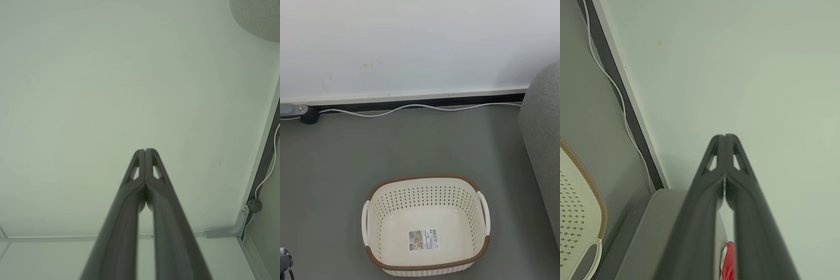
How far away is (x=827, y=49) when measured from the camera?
345 mm

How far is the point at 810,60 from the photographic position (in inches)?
14.20

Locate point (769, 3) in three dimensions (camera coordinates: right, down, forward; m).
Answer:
(0.110, -0.219, 0.343)

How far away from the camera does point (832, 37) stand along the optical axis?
1.103 feet

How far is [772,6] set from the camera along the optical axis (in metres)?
0.344

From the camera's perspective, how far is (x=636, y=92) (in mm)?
501

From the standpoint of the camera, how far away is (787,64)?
0.374 m

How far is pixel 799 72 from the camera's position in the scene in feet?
1.232

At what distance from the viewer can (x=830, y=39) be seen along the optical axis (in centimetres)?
33.9

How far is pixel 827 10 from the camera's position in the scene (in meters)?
0.324

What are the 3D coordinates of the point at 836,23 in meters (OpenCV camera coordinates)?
(0.213, -0.183, 0.326)
